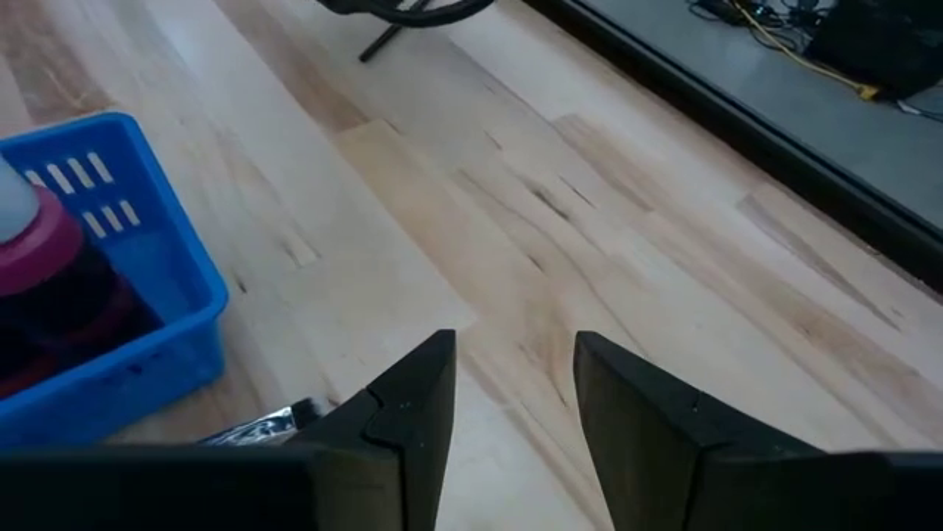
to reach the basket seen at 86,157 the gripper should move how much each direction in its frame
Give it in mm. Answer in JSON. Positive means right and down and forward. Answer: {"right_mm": -168, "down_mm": -30, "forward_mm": 101}
